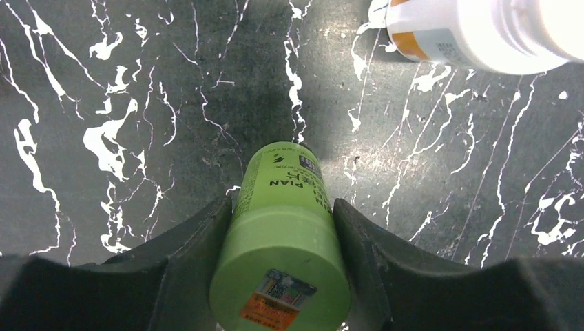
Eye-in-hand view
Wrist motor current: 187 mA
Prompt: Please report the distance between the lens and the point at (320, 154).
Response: The scene depth at the point at (320, 154) is 193 millimetres.

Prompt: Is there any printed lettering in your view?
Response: Yes, there is printed lettering in view.

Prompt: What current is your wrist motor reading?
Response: My wrist motor current reads 187 mA.

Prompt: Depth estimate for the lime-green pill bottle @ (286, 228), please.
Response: Looking through the camera, the lime-green pill bottle @ (286, 228) is about 102 millimetres away.

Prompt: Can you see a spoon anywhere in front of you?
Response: No, there is no spoon in view.

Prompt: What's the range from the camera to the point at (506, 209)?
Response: The distance from the camera to the point at (506, 209) comes out to 206 millimetres.

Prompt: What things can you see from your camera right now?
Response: I can see a green bottle, part of a white container, two dark gripper fingers and a dark surface with white marbled veins.

